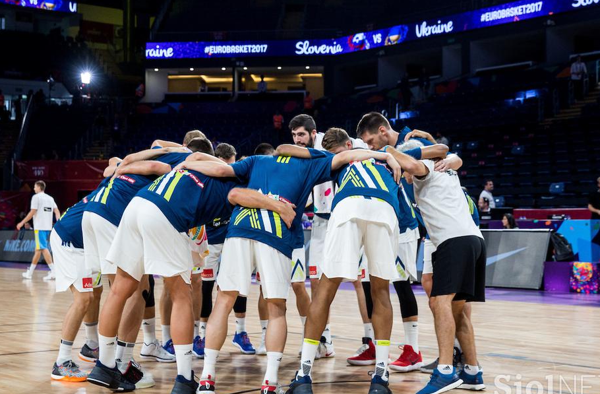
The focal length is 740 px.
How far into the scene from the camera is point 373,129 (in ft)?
18.7

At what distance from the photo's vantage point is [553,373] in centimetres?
582

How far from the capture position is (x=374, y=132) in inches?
225

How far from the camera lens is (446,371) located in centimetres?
502

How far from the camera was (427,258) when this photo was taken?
6.39 meters

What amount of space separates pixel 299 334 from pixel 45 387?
3.27 metres

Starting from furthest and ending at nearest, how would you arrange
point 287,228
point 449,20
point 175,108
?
point 175,108 > point 449,20 > point 287,228

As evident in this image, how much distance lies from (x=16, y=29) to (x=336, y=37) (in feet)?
65.3

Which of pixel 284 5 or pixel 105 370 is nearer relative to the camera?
pixel 105 370

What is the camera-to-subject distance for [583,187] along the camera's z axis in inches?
748

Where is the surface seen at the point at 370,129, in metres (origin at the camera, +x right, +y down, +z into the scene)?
(0.55, -0.52, 5.71)

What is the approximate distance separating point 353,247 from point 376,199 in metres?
0.38

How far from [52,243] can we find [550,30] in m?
25.6

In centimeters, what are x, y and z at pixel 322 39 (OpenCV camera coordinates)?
(110, -759, 3569)

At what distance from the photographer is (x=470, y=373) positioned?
529 centimetres

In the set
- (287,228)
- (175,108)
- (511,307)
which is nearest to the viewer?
(287,228)

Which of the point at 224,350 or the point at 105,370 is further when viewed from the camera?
the point at 224,350

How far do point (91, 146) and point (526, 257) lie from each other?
76.1ft

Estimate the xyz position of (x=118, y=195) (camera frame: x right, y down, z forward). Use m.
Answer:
(-1.42, -0.02, 5.82)

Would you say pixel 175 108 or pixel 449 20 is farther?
pixel 175 108

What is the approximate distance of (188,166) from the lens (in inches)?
206

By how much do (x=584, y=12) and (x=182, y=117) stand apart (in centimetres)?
1776

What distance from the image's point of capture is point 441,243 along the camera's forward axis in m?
5.28
